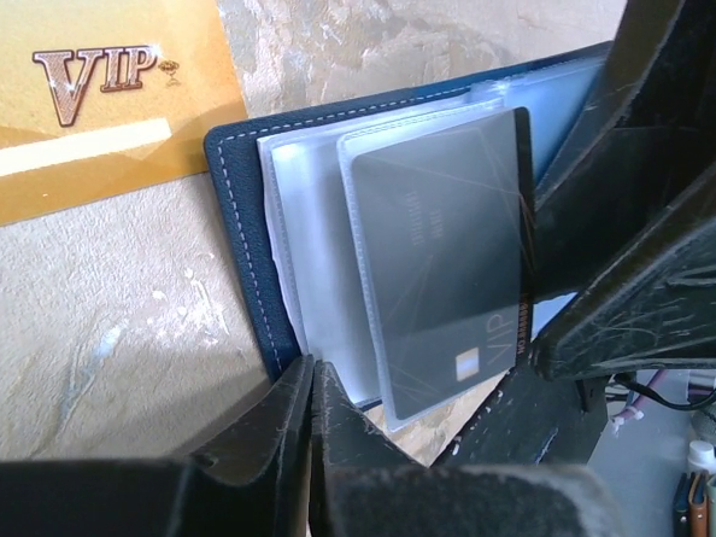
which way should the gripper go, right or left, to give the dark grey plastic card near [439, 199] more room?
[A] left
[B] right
A
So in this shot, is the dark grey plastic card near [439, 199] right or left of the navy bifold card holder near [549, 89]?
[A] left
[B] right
A
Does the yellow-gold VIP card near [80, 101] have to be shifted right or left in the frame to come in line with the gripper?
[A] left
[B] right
B
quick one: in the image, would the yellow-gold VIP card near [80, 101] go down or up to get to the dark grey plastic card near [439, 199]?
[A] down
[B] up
A
